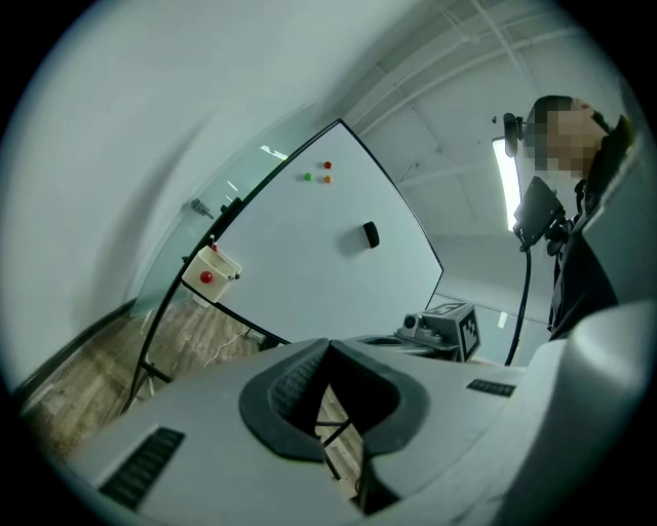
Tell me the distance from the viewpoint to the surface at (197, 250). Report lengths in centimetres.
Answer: 34.6 cm
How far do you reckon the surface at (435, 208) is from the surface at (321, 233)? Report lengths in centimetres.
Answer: 263.6 cm
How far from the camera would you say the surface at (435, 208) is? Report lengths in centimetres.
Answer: 221.9 cm
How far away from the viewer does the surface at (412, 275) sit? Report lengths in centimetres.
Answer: 78.4 cm
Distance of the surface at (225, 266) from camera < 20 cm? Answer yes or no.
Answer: No
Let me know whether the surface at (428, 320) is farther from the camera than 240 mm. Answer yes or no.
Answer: No
